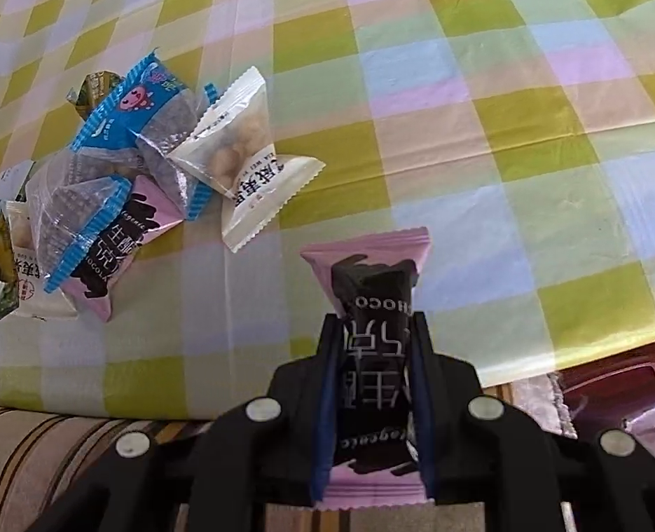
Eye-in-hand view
In camera coordinates, the point at (279, 149) has a depth of 23.3 centimetres.
From the viewpoint of this photo, the point at (166, 12) is 32.3 centimetres away.
Seen from the camera, the point at (84, 99) lies at a depth of 25.4 centimetres.
Between the point at (305, 134) and the point at (541, 137), the more distant from the lens is the point at (305, 134).
The depth of the point at (24, 125) is 32.4 centimetres.
